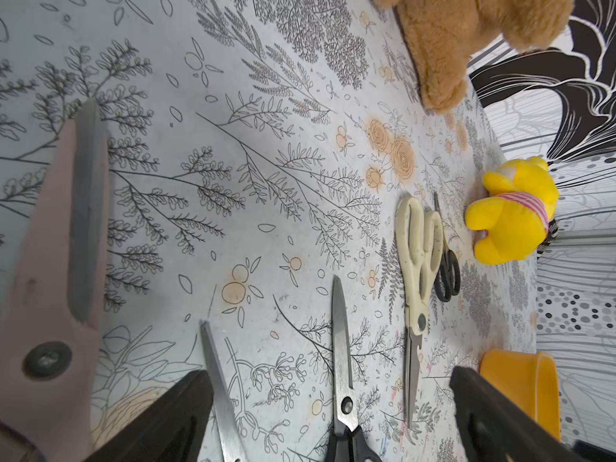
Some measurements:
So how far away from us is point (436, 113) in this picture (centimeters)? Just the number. 28.3
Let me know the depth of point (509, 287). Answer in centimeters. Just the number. 45.9
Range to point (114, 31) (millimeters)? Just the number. 118
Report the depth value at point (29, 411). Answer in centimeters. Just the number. 8.9
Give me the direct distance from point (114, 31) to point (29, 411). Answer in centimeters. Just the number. 13.7
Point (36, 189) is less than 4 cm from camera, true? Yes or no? no
